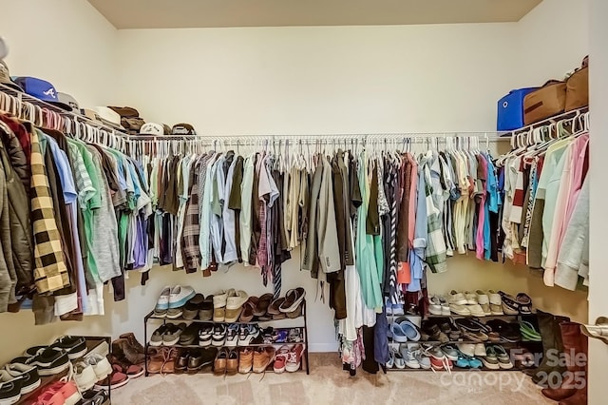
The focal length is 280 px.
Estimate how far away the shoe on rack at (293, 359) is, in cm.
210.2
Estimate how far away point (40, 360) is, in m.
1.521
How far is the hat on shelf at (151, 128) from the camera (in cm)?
213.3
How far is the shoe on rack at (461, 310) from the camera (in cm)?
214.8
